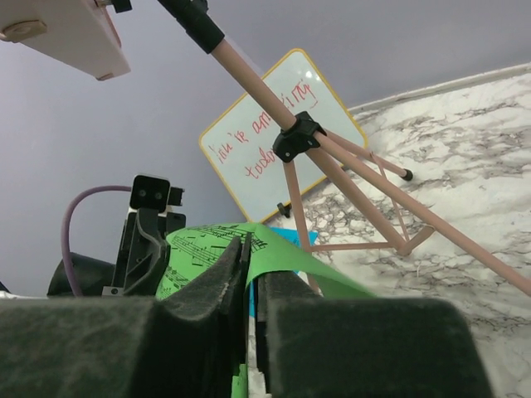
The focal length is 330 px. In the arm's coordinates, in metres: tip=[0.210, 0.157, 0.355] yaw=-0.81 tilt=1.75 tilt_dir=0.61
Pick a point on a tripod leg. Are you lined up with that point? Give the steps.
Tripod leg: pixel (508, 273)
Where the gripper would land if lowered straight down: below the picture
Offset right in the picture ≈ 0.091 m
Offset up in the picture ≈ 0.114 m
Picture right, in the arm's axes = (cos(yaw), sin(yaw)) = (cos(-0.81), sin(-0.81)) = (0.689, -0.724)
Picture up, in the arm's axes = (-sin(yaw), cos(yaw)) = (0.724, 0.689)
Move = offset right · picture right + offset up · picture up = 0.091 · (0.689, -0.724) + 0.114 · (0.724, 0.689) = (0.145, 0.013) m
Goal = tip + move = (0.210, 0.157) + (0.145, 0.013) = (0.355, 0.170) m
Distance to move = √(0.145² + 0.013²) = 0.146 m
Lined up (within 0.02 m)? 0.146 ≥ 0.02, so no
